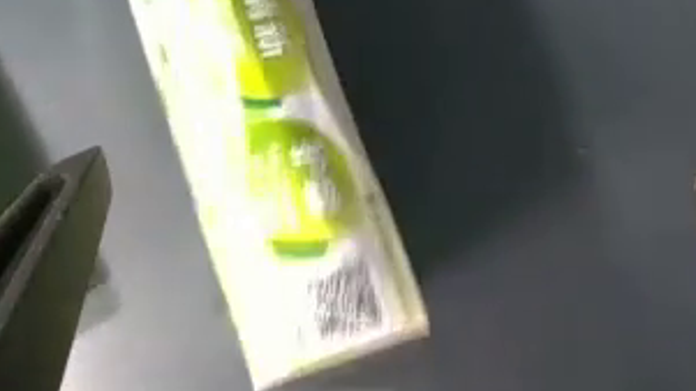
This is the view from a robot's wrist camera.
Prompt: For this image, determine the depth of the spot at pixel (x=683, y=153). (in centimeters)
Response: approx. 22.7 centimeters

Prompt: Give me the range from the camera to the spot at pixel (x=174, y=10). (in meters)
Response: approx. 0.158 meters

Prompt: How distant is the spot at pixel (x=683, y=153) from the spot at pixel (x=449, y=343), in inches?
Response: approx. 3.6 inches

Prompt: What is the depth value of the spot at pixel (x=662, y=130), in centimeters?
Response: approx. 22.6 centimeters

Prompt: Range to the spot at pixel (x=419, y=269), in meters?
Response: approx. 0.216 meters

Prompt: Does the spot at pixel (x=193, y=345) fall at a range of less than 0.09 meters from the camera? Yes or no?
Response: no

